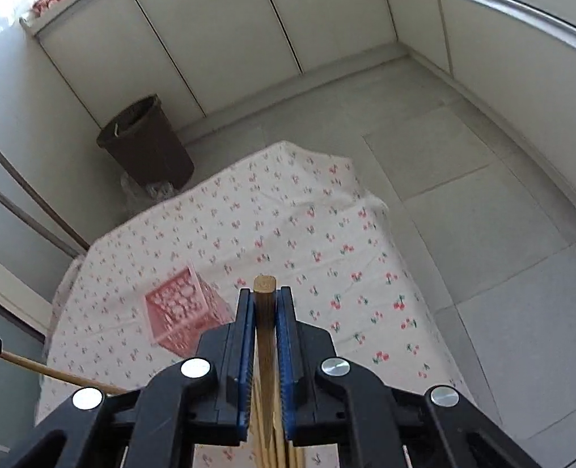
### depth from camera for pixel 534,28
42.9 cm

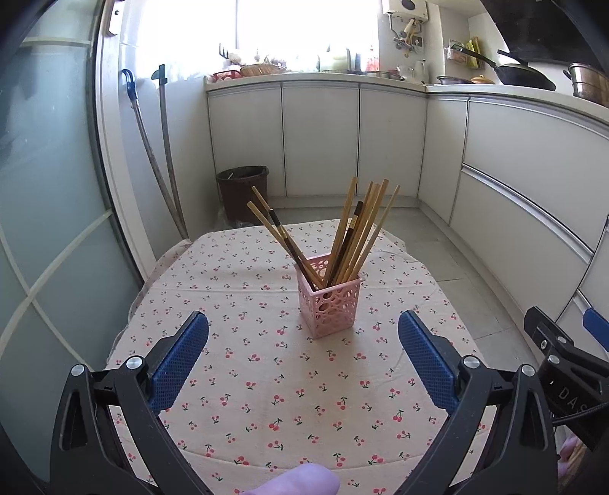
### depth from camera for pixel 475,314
63.7 cm

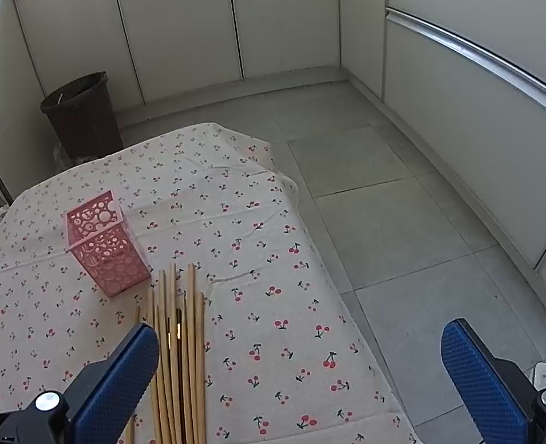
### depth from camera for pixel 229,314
37.5 cm

